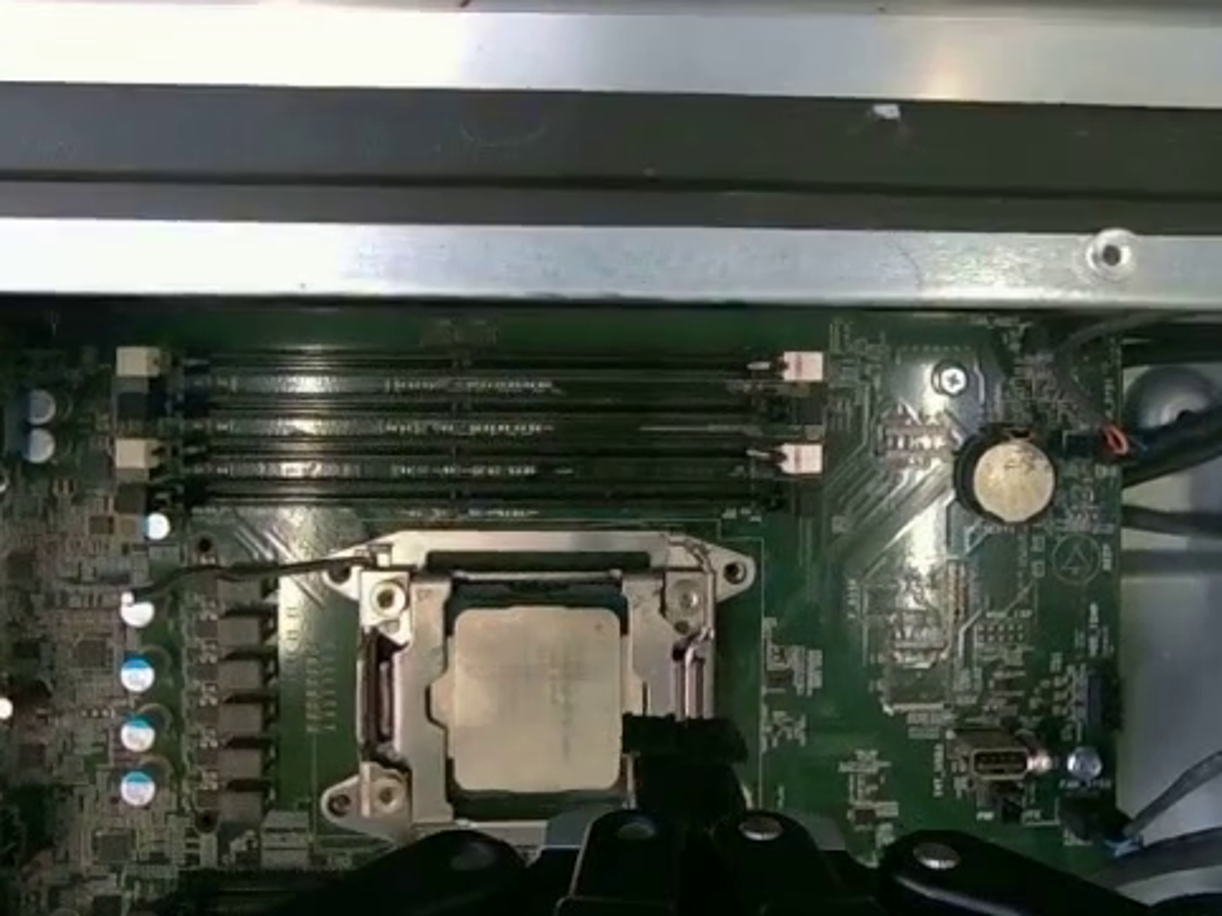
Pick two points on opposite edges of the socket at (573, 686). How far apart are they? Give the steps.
Real span ≈ 8.4 cm
Opposite edges: (360, 681), (712, 690)
Span in the image = √((712 - 360)² + (690 - 681)²) = 352 px
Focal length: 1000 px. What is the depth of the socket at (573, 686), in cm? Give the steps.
Distance = focal length × real span / span in the image = 1000 × 8.4 / 352 = 23.9 cm
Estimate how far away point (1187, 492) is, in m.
0.267
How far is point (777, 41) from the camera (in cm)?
27.3
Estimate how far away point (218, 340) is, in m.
0.239
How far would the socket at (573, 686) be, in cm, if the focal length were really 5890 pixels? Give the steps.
Distance = focal length × real span / span in the image = 5890 × 8.4 / 352 = 140.6 cm
